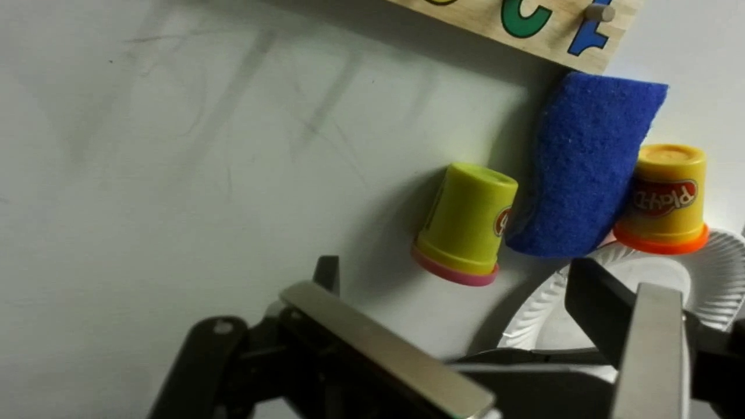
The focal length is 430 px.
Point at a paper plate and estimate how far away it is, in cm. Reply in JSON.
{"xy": [535, 308], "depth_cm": 31.5}
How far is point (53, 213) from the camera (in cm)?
20.5
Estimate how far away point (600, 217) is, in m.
0.26
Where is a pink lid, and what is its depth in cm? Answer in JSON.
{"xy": [453, 274], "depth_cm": 21.9}
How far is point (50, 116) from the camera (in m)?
0.18
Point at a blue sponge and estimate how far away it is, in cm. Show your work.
Pixel: (582, 169)
Edges: (544, 257), (615, 77)
Apparent size = √((615 - 544)² + (257 - 77)²) = 193 px
Actual size ≈ 11.2 cm
Depth = focal length × actual size / apparent size = 430 × 11.2 / 193 = 25.0 cm
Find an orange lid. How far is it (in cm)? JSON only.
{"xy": [667, 242], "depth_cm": 24.9}
